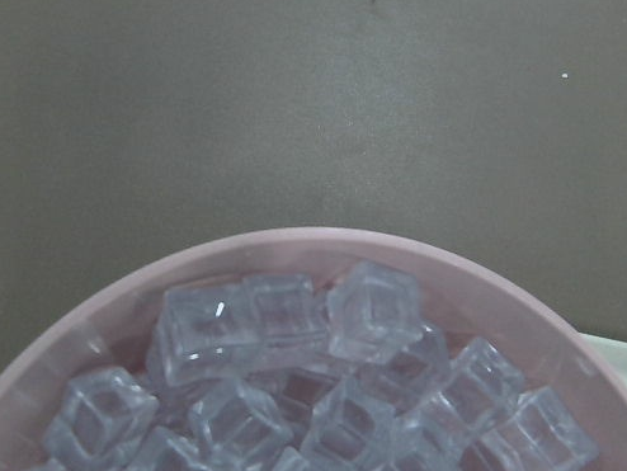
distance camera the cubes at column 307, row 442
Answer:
18.5cm.
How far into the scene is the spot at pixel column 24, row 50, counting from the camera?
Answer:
27.0cm from the camera.
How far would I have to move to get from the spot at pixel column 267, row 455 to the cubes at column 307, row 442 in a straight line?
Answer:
Close to 1.3cm.
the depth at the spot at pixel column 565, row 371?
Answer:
That's 17.3cm.
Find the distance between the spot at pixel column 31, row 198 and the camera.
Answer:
The camera is 25.1cm from the spot at pixel column 31, row 198.
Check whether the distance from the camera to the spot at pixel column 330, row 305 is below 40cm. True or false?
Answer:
true
